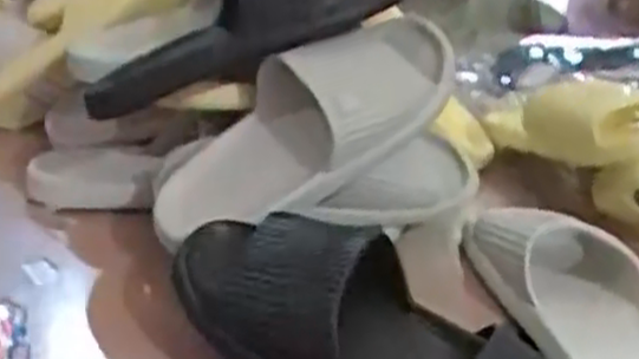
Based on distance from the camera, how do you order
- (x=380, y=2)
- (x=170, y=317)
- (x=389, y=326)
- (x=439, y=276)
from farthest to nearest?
(x=439, y=276) → (x=380, y=2) → (x=170, y=317) → (x=389, y=326)

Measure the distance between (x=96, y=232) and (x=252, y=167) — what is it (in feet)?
0.519

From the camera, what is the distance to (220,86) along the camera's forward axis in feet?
2.429

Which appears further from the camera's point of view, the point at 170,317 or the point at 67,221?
the point at 67,221

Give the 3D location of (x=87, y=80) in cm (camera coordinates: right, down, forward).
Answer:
(-21.5, -9.2, 82.5)

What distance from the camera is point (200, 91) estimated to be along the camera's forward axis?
2.425 feet

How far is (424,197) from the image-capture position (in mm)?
786

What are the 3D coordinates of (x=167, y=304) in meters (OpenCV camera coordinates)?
(-0.111, 0.091, 0.656)

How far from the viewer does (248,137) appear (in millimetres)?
715

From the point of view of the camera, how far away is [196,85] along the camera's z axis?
730mm

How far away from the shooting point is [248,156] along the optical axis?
2.300 ft

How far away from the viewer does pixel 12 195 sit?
2.600 feet

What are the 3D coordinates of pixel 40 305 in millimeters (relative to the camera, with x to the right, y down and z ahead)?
(-214, 97, 681)

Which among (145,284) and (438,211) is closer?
(145,284)

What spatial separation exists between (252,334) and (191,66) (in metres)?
0.235

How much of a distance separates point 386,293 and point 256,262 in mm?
100

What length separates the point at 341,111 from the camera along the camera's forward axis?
68.1 centimetres

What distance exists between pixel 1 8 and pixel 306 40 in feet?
1.666

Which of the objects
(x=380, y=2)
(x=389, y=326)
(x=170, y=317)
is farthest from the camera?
(x=380, y=2)

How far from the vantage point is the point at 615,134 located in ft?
2.708

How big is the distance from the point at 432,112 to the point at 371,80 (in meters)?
0.057

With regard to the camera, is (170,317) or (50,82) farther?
(50,82)
